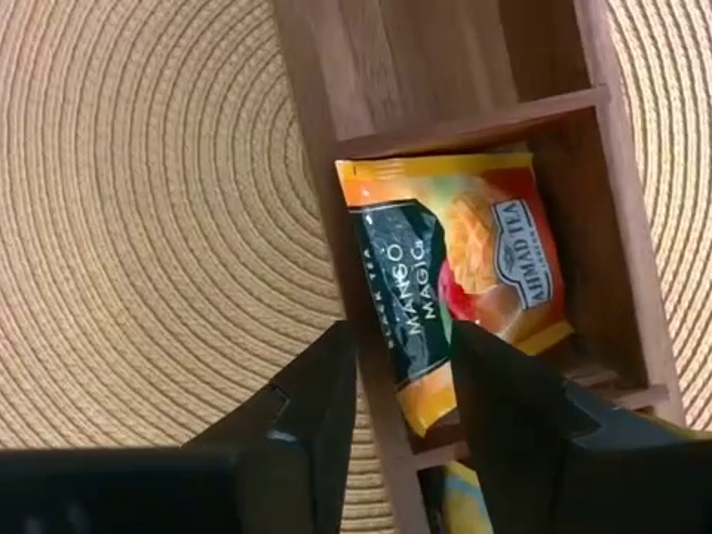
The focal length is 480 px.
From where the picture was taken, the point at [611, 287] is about 12.5 cm away.
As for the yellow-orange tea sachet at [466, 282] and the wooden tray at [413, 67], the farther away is the wooden tray.
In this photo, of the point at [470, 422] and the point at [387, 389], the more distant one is the point at [387, 389].
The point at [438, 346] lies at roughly 12.3 cm from the camera.
